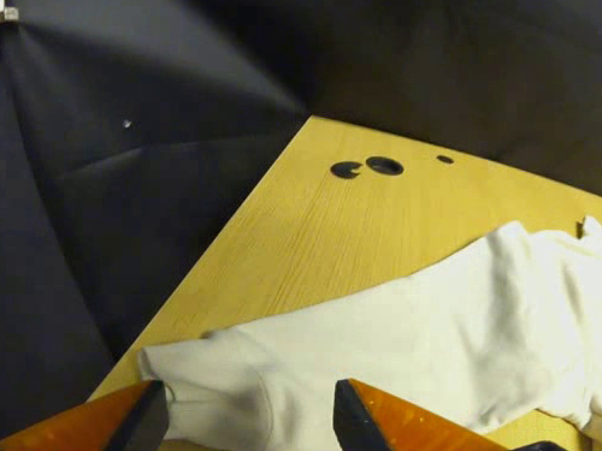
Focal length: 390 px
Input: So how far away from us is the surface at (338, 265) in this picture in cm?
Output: 35.2 cm
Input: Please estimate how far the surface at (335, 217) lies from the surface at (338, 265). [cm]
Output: 8.2 cm
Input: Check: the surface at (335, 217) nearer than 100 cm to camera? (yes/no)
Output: Yes
